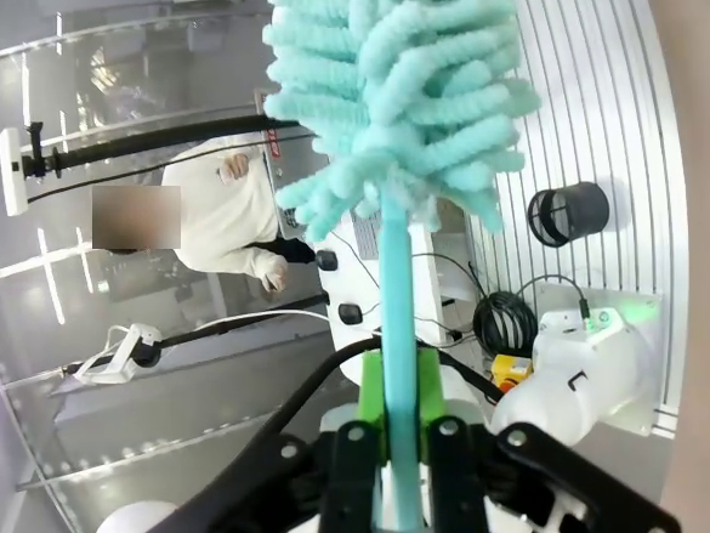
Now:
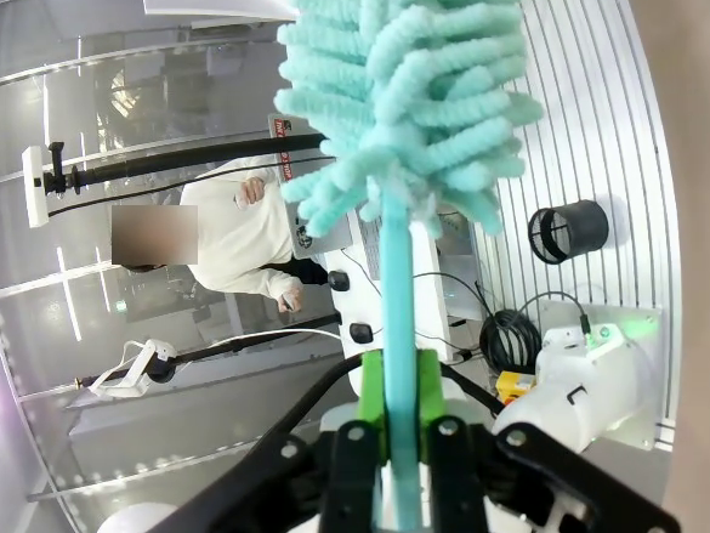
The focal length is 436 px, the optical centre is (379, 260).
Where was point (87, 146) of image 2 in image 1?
[67, 125]
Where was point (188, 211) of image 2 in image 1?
[171, 193]
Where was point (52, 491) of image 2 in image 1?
[40, 479]
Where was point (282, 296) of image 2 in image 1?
[266, 276]
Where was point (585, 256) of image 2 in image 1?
[584, 239]
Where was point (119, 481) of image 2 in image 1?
[106, 467]
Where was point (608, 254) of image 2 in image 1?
[608, 237]
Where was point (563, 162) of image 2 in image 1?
[563, 141]
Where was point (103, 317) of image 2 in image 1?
[86, 299]
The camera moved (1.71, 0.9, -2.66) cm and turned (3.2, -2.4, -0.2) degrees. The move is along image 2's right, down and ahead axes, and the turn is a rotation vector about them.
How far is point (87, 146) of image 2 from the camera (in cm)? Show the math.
In image 1: (67, 125)
Lens distortion: too large to triangulate
Depth ≈ 218.6 cm
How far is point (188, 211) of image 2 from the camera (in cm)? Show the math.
In image 1: (171, 193)
Lens distortion: too large to triangulate
Depth ≈ 134.2 cm
